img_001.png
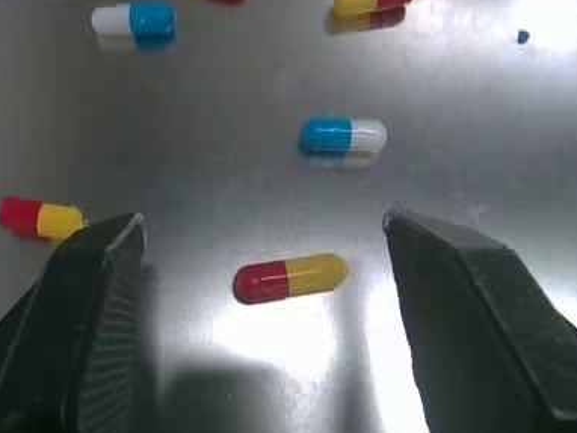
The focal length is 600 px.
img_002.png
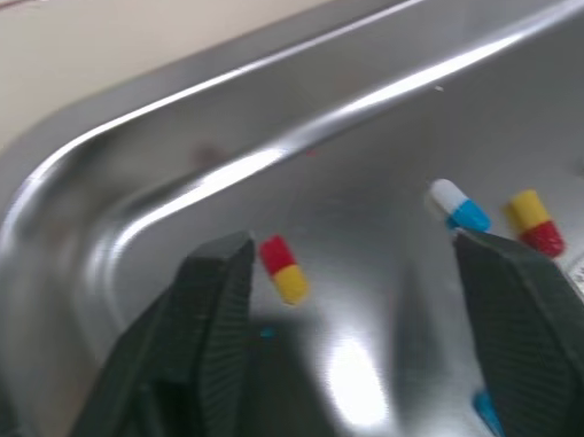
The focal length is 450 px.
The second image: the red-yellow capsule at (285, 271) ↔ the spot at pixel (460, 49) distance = 4.0in
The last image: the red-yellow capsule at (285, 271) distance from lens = 4.8in
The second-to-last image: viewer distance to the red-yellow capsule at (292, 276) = 4.8in
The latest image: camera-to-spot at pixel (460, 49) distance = 6.1in
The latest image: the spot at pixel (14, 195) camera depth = 4.2in
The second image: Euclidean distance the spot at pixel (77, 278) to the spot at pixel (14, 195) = 0.9in
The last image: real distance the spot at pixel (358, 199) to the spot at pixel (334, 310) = 1.3in
